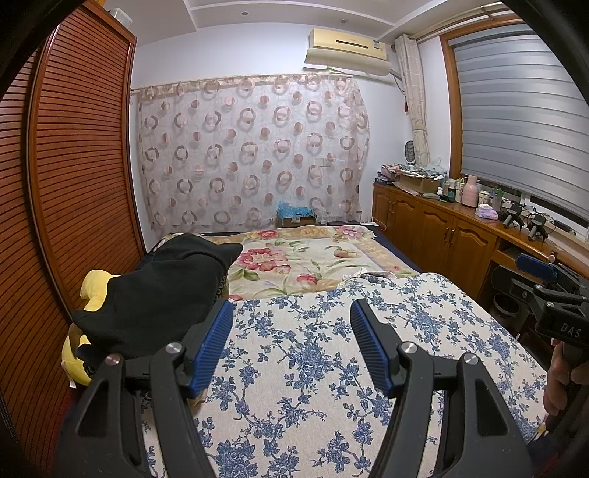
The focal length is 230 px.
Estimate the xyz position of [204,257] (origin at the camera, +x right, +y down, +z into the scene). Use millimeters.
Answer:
(-124, 17, 297)

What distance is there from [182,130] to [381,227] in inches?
84.22

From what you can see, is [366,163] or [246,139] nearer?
[246,139]

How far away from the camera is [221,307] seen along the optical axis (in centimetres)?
10.1

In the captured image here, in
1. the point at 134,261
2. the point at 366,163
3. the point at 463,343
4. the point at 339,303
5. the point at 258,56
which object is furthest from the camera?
the point at 366,163

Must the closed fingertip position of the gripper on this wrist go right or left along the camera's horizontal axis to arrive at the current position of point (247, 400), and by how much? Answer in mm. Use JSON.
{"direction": "left", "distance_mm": 56}

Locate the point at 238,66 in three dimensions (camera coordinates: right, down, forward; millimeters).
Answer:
(-502, -1627, 1549)

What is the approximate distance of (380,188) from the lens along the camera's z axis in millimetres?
2104

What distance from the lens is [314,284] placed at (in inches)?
35.47

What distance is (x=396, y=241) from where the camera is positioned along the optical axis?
1.937 metres

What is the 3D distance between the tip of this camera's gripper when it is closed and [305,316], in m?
0.256

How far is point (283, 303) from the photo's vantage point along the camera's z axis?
402mm

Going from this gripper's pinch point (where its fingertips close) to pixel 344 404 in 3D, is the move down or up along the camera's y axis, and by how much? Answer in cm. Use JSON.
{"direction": "down", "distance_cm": 15.3}

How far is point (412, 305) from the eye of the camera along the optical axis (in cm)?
37.2

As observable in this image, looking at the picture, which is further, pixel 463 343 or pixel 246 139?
pixel 246 139

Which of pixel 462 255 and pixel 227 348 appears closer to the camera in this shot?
pixel 227 348

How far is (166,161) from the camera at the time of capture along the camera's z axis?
5.710ft

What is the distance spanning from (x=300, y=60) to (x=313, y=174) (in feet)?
3.840

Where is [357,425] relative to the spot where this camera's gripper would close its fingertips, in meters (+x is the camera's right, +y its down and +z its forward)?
(0.071, 0.166, 0.054)

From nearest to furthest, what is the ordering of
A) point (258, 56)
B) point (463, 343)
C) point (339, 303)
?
point (463, 343) < point (339, 303) < point (258, 56)

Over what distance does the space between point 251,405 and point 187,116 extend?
2.154 metres

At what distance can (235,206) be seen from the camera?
2033 mm

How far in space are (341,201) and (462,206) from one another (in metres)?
1.167

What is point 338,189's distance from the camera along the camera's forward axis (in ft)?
6.962

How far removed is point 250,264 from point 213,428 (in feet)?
3.034

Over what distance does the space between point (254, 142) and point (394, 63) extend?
1770 millimetres

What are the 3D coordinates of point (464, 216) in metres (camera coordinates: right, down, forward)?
(1.062, -0.181, 1.117)
